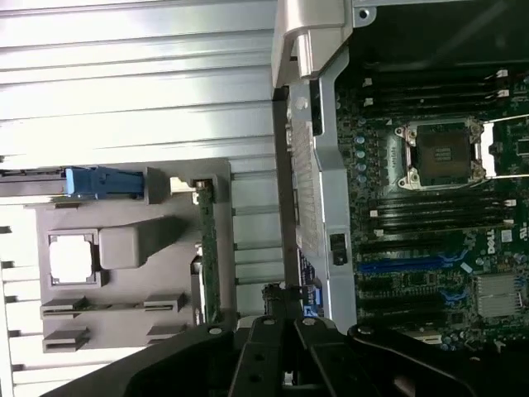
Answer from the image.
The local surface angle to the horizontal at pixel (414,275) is 5°.
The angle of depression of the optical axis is 90°.
